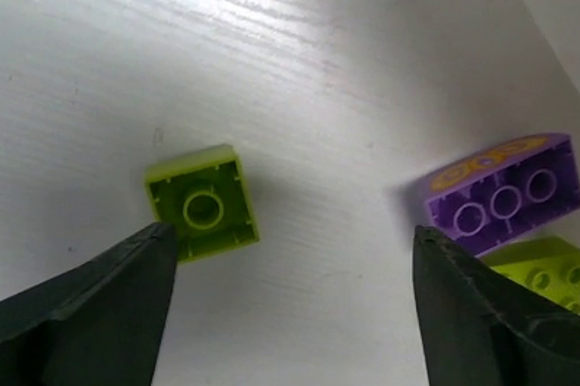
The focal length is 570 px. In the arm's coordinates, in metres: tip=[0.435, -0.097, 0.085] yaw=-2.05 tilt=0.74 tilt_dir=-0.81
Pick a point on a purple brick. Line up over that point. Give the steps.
Purple brick: at (505, 190)
Spot straight below the gripper: (248, 185)
Error right in the image ~ 0.097 m
Error up in the image ~ -0.004 m
Image right, in the arm's axes = (cos(yaw), sin(yaw)) = (cos(-2.05), sin(-2.05)) = (-0.461, -0.887)
Image up, in the arm's axes = (-sin(yaw), cos(yaw)) = (0.887, -0.461)
Move = error right * image right + error up * image up = 0.097 * (-0.461, -0.887) + (-0.004) * (0.887, -0.461) = (-0.048, -0.084) m
New position = tip + move = (0.435, -0.097) + (-0.048, -0.084) = (0.387, -0.181) m
Length of the move = sqrt((-0.048)**2 + (-0.084)**2) = 0.097 m
Lined up before the move (within 0.02 m)? 0.097 >= 0.02, so no
